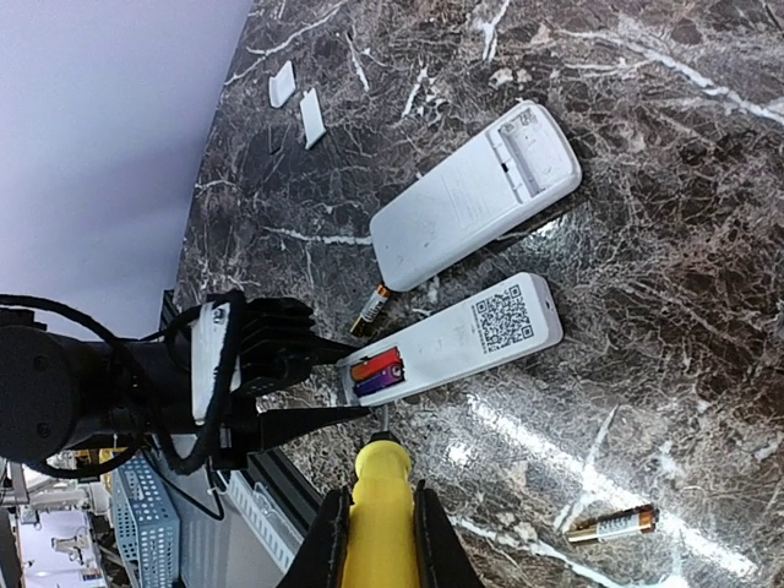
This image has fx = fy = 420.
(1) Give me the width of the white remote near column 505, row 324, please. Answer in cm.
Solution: approx. 3.6 centimeters
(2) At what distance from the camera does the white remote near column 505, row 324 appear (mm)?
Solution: approx. 190 millimeters
